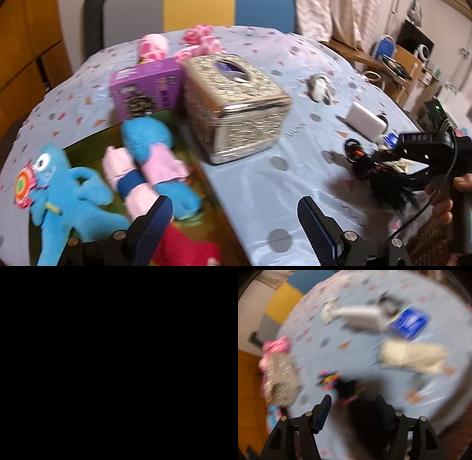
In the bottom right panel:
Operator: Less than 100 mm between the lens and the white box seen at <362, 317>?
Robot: No.
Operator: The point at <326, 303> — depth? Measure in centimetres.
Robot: 22.2 cm.
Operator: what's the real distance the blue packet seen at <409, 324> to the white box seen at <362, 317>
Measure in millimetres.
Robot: 85 mm.
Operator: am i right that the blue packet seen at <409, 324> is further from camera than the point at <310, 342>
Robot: No.
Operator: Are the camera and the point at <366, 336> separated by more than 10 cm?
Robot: Yes.
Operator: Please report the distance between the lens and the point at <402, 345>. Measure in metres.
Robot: 0.115 m.
